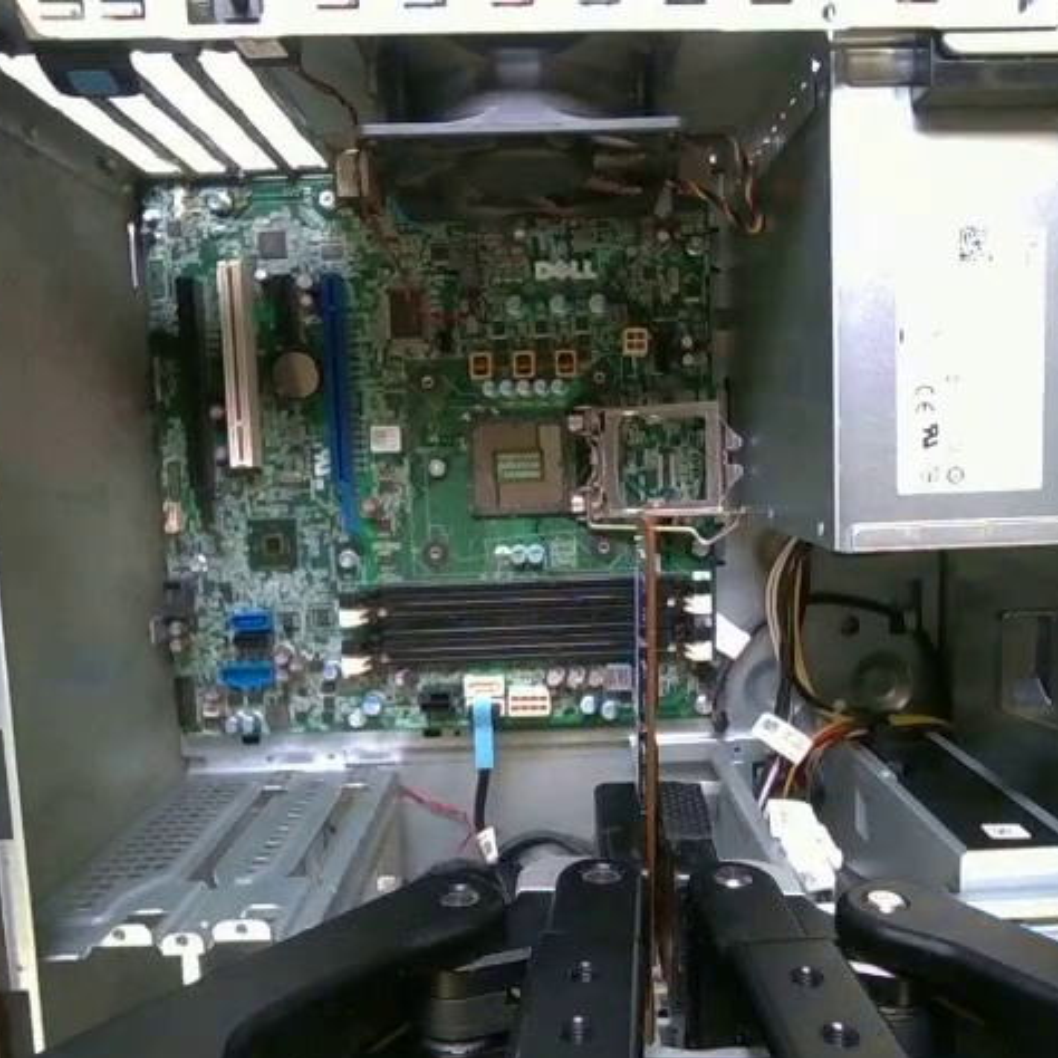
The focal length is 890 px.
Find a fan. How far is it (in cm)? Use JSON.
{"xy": [512, 128], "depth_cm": 23.8}
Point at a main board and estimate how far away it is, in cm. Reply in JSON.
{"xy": [382, 389], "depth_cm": 38.4}
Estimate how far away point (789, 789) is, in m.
0.390
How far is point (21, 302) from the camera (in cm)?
29.3
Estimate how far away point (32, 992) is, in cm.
25.0
